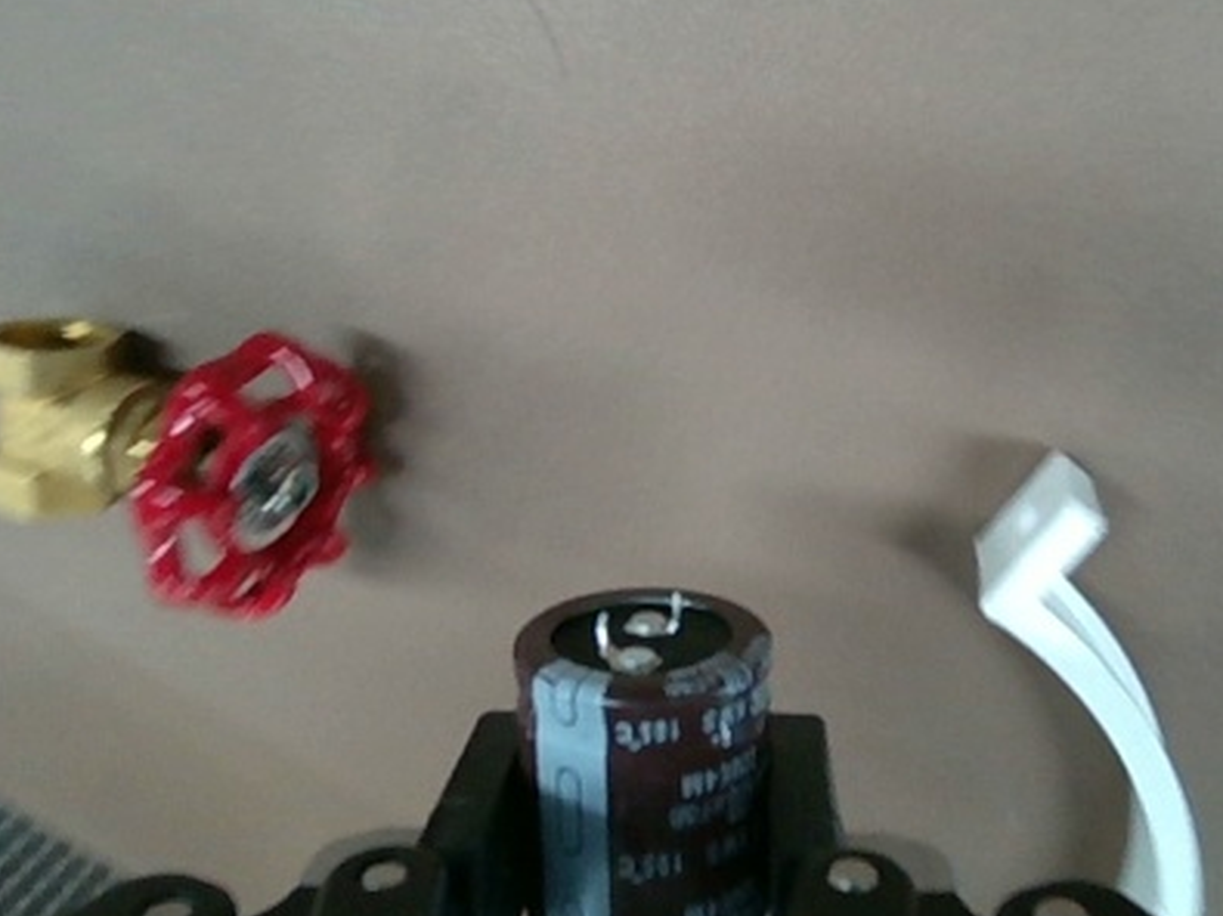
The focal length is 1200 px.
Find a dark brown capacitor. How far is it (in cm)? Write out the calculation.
Pixel: (645, 809)
Edges: (535, 821), (764, 818)
Apparent size = √((764 − 535)² + (821 − 818)²) = 229 px
Real size ≈ 2.6 cm
Depth = focal length × real size / apparent size = 1200 × 2.6 / 229 = 13.6 cm
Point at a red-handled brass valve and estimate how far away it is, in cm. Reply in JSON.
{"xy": [252, 475], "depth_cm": 20.3}
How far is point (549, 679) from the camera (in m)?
0.129
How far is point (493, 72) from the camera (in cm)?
21.6
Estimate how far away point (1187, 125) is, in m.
0.204
